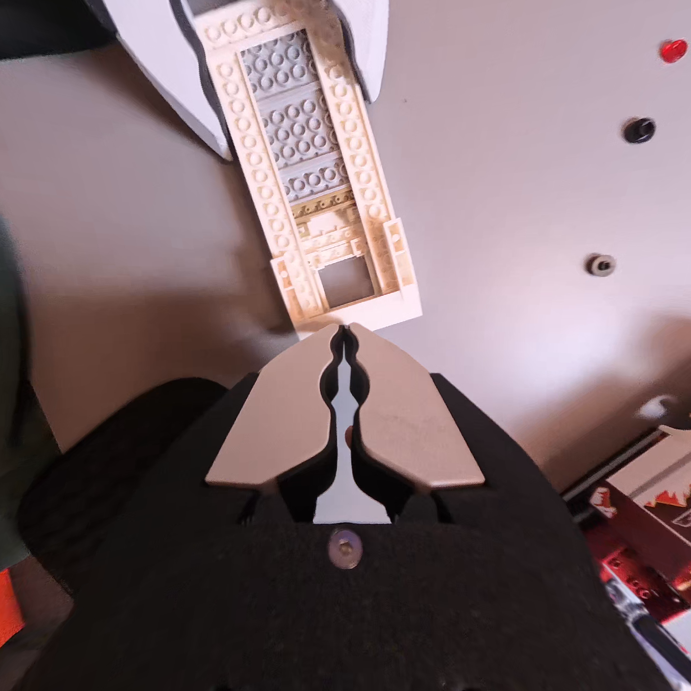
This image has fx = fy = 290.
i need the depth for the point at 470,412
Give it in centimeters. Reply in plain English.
The distance between the lens and the point at 470,412 is 8.1 centimeters.
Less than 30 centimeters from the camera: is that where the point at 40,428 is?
yes
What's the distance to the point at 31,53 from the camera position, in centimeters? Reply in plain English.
The point at 31,53 sits 15.3 centimeters from the camera.
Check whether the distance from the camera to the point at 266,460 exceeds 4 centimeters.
yes
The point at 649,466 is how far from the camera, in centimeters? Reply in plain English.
The range from the camera to the point at 649,466 is 15.2 centimeters.
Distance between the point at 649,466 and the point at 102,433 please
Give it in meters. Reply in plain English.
The estimated distance from the point at 102,433 to the point at 649,466 is 0.307 meters.
